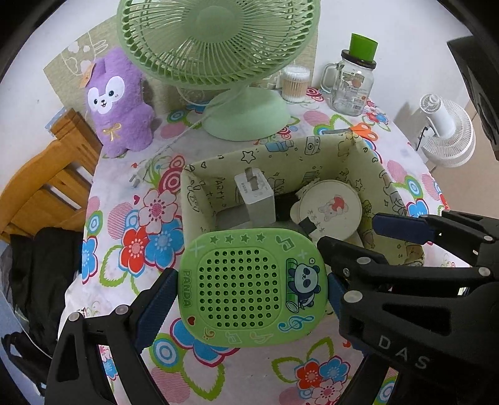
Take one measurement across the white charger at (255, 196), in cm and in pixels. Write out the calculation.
True size ~ 2.7 cm
Edges: (244, 201), (273, 190)
Apparent size = sqrt((273 - 244)**2 + (201 - 190)**2) = 31 px
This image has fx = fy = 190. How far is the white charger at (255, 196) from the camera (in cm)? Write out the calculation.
Depth = focal length * true size / apparent size = 190 * 2.7 / 31 = 16.5 cm
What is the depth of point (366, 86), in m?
0.26
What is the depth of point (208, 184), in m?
0.19
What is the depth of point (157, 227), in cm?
25.0
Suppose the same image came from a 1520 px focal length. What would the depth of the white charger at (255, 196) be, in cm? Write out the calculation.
Depth = focal length * true size / apparent size = 1520 * 2.7 / 31 = 132.4 cm
